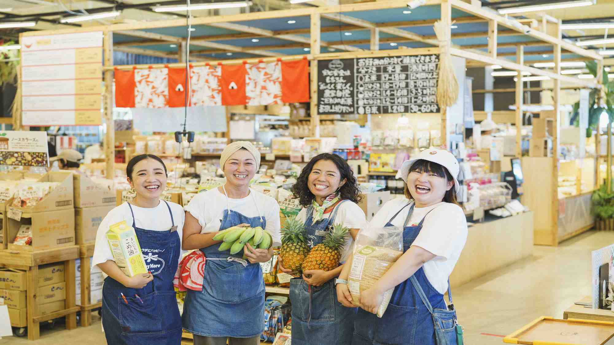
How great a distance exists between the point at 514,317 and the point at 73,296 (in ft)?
13.7

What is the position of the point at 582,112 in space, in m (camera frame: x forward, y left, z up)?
(12.40, -5.40, 1.19)

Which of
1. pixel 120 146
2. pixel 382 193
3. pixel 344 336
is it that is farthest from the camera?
pixel 120 146

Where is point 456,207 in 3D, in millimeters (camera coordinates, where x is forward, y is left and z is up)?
(2742, -650, -153)

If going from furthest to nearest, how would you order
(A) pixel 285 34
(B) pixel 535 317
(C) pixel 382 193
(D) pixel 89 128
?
(D) pixel 89 128 > (A) pixel 285 34 > (B) pixel 535 317 > (C) pixel 382 193

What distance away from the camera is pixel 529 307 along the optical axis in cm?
652

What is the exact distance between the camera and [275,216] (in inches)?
139

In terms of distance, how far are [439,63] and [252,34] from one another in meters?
3.92

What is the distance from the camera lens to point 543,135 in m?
10.4

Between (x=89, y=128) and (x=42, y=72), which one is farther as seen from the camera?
(x=89, y=128)

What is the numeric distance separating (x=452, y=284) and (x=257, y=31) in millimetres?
4706

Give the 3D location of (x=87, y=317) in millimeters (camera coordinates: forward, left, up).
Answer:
(5801, 2011, -1329)

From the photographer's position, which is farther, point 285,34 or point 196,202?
point 285,34

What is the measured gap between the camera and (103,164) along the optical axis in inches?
411

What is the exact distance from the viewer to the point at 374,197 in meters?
5.06

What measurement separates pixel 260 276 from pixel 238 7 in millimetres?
10901

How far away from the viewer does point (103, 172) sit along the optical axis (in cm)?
1007

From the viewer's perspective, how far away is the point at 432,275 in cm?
268

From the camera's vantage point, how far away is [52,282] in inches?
221

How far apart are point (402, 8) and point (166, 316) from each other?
5352mm

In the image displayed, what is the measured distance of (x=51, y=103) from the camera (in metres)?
8.46

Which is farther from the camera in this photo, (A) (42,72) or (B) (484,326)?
(A) (42,72)

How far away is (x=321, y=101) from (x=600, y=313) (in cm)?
461
